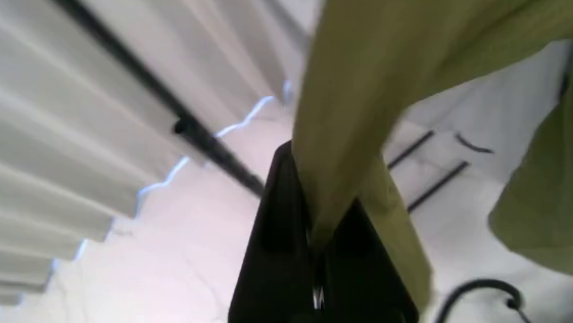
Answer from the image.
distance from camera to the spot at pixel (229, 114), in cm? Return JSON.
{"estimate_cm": 137.3}
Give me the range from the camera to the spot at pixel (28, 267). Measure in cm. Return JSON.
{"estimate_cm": 131.7}
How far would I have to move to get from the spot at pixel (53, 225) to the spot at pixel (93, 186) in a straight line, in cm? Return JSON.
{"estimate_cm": 20.4}
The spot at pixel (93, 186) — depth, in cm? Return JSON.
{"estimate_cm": 123.0}
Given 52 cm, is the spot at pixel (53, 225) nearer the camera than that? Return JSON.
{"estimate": false}
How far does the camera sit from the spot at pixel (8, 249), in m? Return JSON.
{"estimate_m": 1.190}
